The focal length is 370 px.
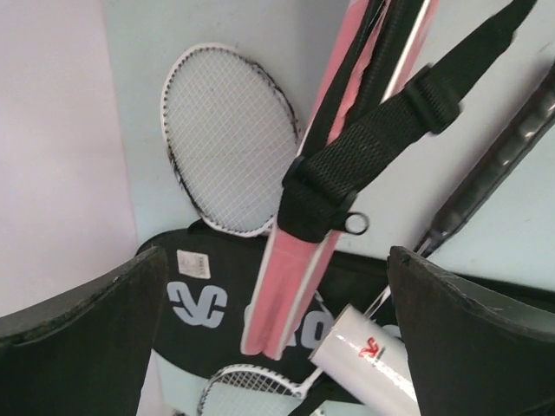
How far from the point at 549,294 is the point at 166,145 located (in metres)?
0.461

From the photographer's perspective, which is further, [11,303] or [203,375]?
[203,375]

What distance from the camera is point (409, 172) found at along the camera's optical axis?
34.4cm

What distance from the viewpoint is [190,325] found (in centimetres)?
55.6

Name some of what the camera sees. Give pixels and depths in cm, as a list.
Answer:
- black racket cover (199,303): 53.7 cm
- white tube (368,360): 32.8 cm
- black racket grip (512,146): 27.3 cm

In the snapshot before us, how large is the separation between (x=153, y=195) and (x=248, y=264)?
20.0 centimetres

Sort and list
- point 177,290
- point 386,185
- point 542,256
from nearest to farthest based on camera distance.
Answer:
1. point 542,256
2. point 386,185
3. point 177,290

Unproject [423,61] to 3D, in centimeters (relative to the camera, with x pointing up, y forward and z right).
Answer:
(12.7, 32.0, 12.6)

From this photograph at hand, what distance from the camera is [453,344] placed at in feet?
0.305

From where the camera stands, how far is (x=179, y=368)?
1.996 feet

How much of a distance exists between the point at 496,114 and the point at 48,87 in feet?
1.708

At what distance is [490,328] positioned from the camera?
0.076 meters

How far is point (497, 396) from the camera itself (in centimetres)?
7.4

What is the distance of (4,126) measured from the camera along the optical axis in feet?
1.475

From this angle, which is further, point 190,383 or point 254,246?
point 190,383

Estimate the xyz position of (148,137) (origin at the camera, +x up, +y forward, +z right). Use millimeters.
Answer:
(102, 541, -186)

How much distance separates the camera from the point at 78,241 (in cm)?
53.1

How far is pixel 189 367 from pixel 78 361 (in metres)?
0.539
